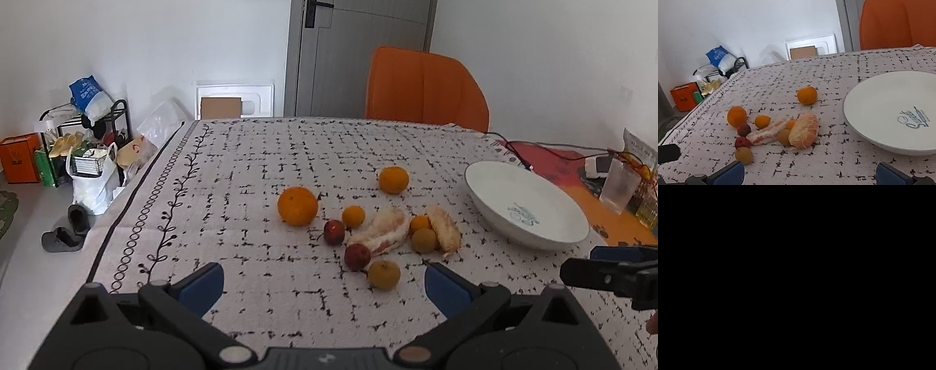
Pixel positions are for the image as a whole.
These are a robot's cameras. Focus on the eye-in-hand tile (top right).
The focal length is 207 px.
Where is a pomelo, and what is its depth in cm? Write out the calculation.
Pixel: (804, 130)
Opposite edges: (793, 125), (817, 137)
Apparent size = √((817 - 793)² + (137 - 125)²) = 27 px
Actual size ≈ 3.9 cm
Distance = focal length · actual size / apparent size = 207 · 3.9 / 27 = 29.9 cm
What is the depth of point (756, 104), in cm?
43.0
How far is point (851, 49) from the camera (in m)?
1.738
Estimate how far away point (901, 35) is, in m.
0.745
